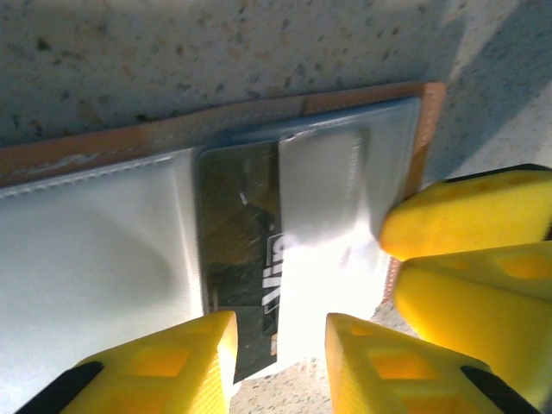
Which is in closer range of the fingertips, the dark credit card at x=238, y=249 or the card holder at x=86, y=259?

dark credit card

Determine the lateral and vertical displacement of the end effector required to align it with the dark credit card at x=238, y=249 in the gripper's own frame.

left by 1.2 cm, up by 2.0 cm

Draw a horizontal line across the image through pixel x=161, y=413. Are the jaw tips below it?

no

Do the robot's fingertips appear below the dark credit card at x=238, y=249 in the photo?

yes

